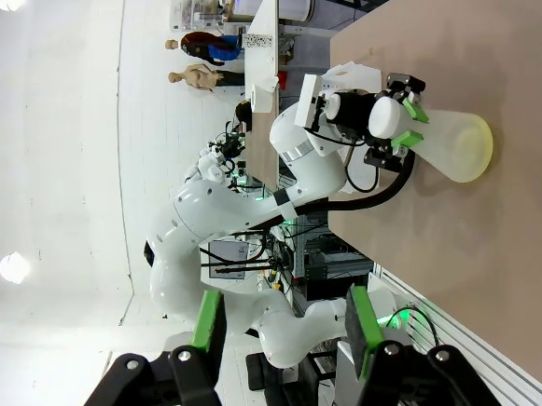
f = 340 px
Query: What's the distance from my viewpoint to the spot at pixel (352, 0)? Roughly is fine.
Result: Approximately 92 inches
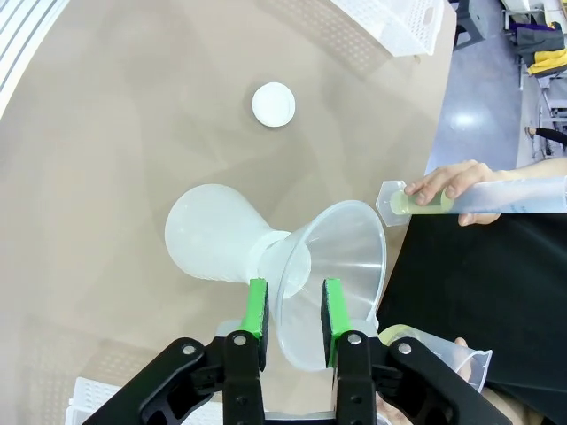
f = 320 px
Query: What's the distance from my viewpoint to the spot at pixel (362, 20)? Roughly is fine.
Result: Approximately 16 inches
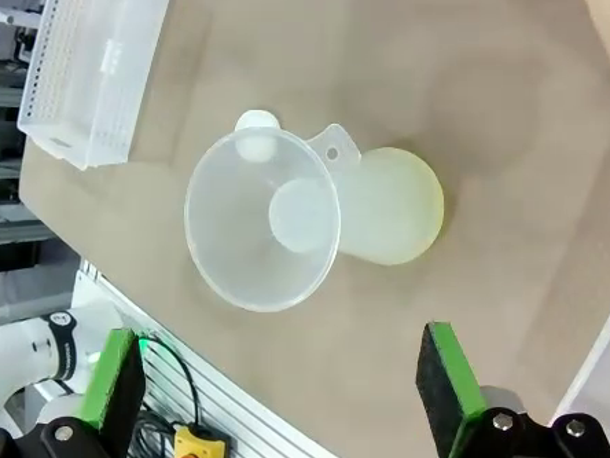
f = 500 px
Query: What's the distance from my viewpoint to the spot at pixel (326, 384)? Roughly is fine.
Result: Approximately 20 inches
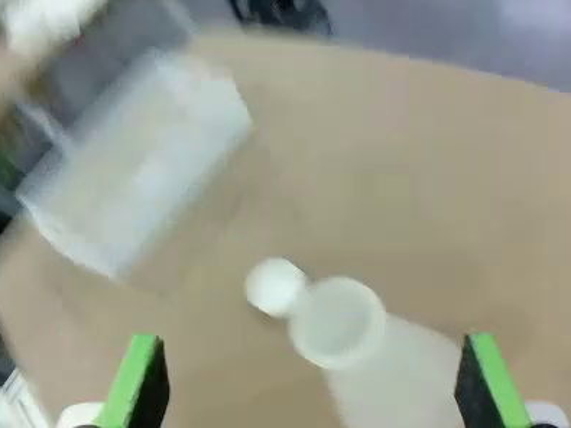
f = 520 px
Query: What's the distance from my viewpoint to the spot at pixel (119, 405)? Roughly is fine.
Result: Approximately 5 inches
